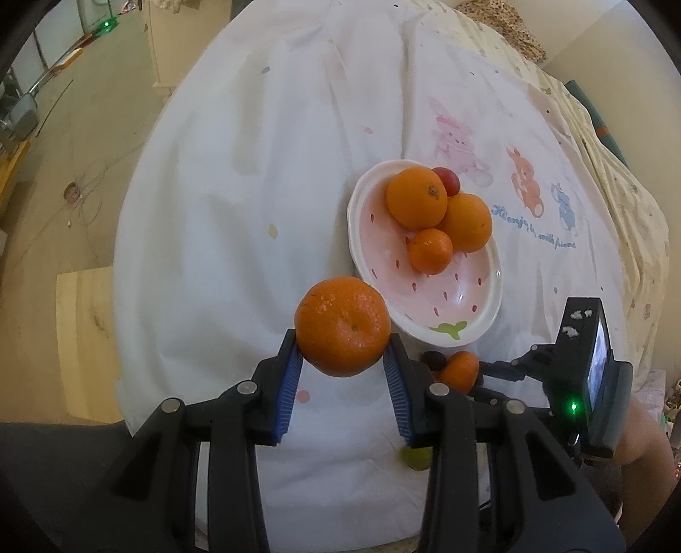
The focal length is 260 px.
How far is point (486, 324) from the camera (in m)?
0.234
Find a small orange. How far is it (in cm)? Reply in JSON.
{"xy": [341, 317], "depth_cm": 10.0}
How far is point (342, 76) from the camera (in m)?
0.271
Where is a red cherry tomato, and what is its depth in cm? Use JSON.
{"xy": [447, 177], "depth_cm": 25.0}
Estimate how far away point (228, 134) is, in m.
0.190
